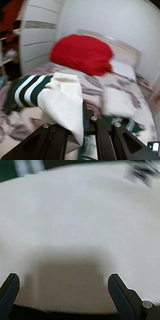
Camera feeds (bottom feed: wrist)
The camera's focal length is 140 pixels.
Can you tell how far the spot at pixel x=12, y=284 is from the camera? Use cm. 9.0 centimeters or so.
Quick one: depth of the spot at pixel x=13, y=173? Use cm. The depth is 13.8 centimeters.
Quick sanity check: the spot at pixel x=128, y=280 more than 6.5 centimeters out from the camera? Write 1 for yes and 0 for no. 1
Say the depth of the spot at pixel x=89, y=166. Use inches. About 5.8 inches.
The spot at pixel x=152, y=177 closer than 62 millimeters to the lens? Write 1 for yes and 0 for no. 0
